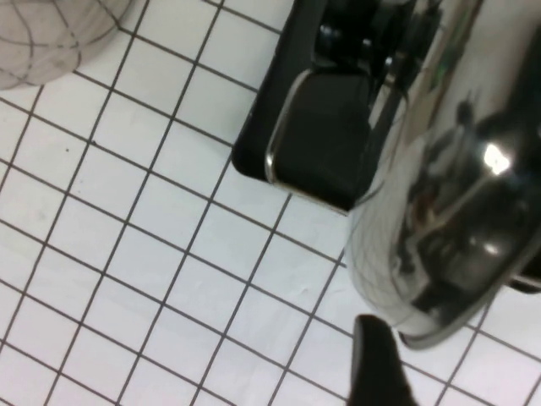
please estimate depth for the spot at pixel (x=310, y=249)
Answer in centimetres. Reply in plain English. The spot at pixel (x=310, y=249) is at a depth of 34.8 centimetres.
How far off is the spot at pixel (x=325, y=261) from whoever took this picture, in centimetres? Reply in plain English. The z-distance from the camera to the spot at pixel (x=325, y=261) is 34.7 centimetres.
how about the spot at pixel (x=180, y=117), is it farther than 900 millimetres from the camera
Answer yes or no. no
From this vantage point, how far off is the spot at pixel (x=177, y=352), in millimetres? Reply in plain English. The estimated depth of the spot at pixel (x=177, y=352) from the camera is 363 millimetres.
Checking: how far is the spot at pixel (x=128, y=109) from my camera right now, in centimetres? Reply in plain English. The spot at pixel (x=128, y=109) appears at a camera distance of 36.6 centimetres.
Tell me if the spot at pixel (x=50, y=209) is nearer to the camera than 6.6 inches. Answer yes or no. no
